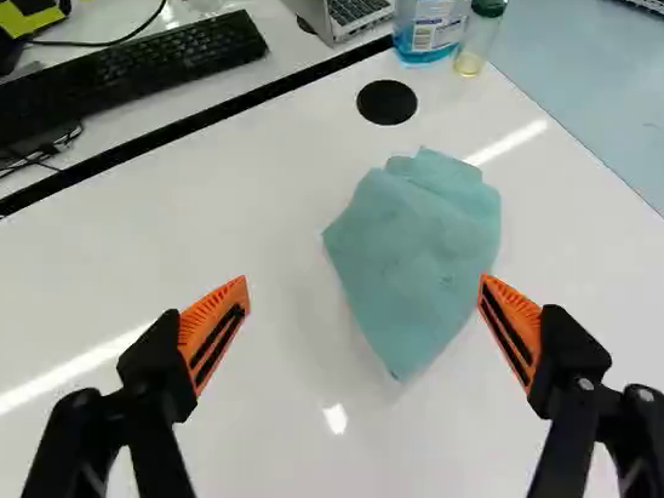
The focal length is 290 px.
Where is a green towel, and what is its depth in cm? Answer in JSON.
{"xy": [415, 245], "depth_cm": 27.8}
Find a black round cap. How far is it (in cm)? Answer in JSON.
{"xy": [387, 101], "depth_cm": 42.9}
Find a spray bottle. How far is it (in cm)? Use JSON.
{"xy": [436, 1], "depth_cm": 37.8}
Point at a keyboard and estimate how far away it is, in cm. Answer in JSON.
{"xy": [115, 75], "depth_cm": 40.6}
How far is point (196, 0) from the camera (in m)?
0.479
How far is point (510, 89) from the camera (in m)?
0.440
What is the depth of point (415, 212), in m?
0.272
